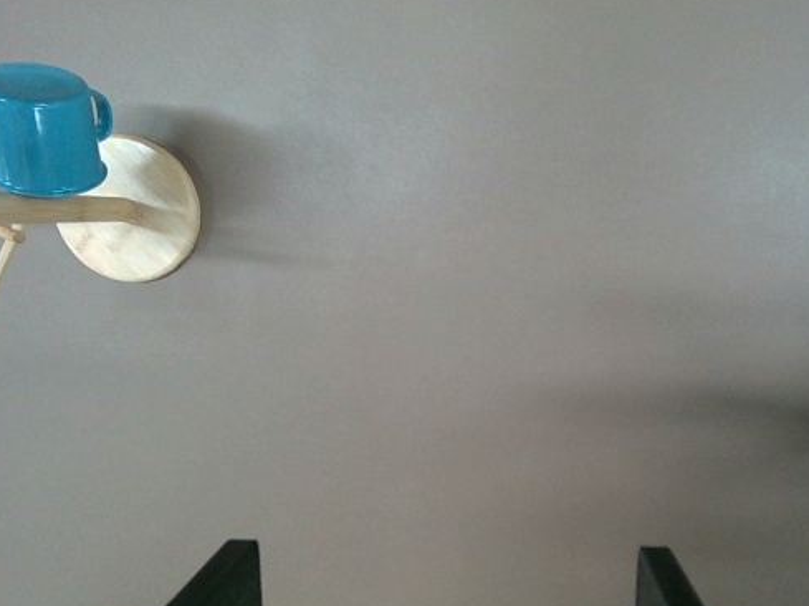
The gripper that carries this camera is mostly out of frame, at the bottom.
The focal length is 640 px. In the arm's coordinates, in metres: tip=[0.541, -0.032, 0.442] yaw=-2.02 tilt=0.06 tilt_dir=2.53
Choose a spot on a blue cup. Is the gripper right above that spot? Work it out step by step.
Blue cup: at (45, 121)
Going straight down, the gripper lands at: (484, 336)
Gap right in the image ≈ -0.290 m
Gap up in the image ≈ 0.172 m
Image right, in the arm's axes = (cos(yaw), sin(yaw)) = (cos(-2.02), sin(-2.02)) = (-0.434, -0.901)
Image up, in the arm's axes = (-sin(yaw), cos(yaw)) = (0.901, -0.434)
Move = gap right × image right + gap up × image up = -0.290 × (-0.434, -0.901) + 0.172 × (0.901, -0.434) = (0.281, 0.187) m
New position = tip + move = (0.541, -0.032) + (0.281, 0.187) = (0.822, 0.155) m
Length of the move = √(0.281² + 0.187²) = 0.338 m
Lined up (within 0.02 m)? 0.338 ≥ 0.02, so no
